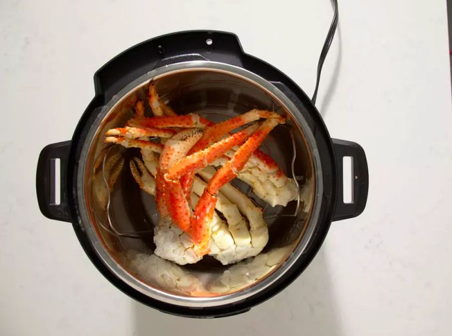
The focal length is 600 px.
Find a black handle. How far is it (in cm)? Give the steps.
Pixel: (356, 177)
Opposite edges: (350, 141), (351, 217)
Apparent size = sqrt((351 - 350)**2 + (217 - 141)**2) = 76 px
True size ~ 7.5 cm
Distance = focal length * true size / apparent size = 600 * 7.5 / 76 = 59.2 cm
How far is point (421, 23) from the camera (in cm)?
71.6
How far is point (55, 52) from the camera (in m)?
0.734
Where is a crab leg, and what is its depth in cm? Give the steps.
Pixel: (222, 180)
Opposite edges: (192, 238), (272, 118)
Apparent size = sqrt((272 - 192)**2 + (238 - 118)**2) = 144 px
True size ~ 15.1 cm
Distance = focal length * true size / apparent size = 600 * 15.1 / 144 = 62.9 cm
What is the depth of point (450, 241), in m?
0.728
